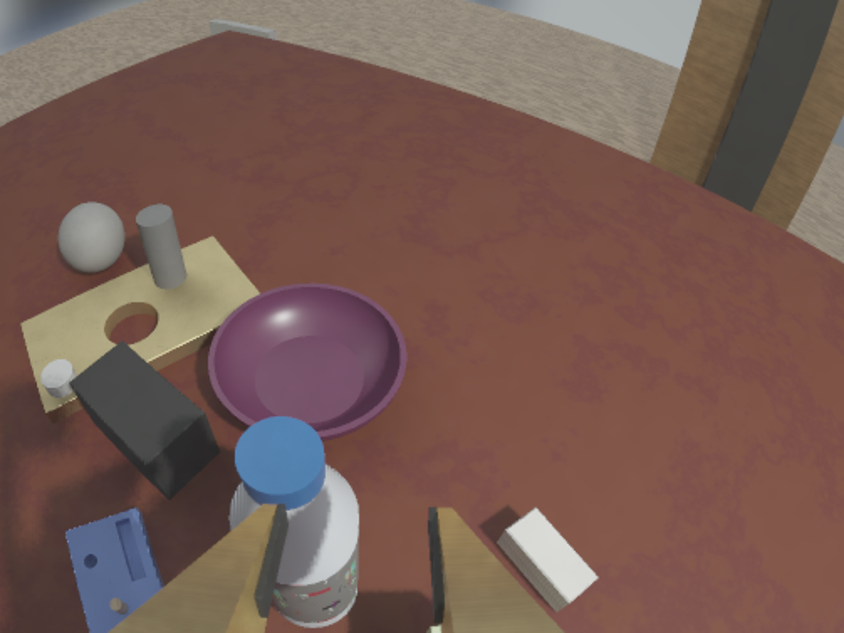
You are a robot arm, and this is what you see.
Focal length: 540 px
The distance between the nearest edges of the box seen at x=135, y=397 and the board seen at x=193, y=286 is 0.4cm.
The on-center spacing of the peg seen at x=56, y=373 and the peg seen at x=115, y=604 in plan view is 18.4cm.
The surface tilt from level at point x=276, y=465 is 0 degrees.
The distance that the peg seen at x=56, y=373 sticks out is 1.2cm.
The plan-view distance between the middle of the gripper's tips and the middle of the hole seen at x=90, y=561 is 16.9cm.
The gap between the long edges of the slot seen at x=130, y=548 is 1.0cm.
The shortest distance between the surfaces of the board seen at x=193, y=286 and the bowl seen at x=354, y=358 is 1.5cm.
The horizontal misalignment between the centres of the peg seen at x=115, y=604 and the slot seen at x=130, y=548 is 4.0cm.
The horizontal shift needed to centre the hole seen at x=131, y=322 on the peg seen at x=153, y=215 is 5.9cm.
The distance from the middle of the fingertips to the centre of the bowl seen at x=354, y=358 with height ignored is 19.1cm.
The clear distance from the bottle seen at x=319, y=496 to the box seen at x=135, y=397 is 8.2cm.
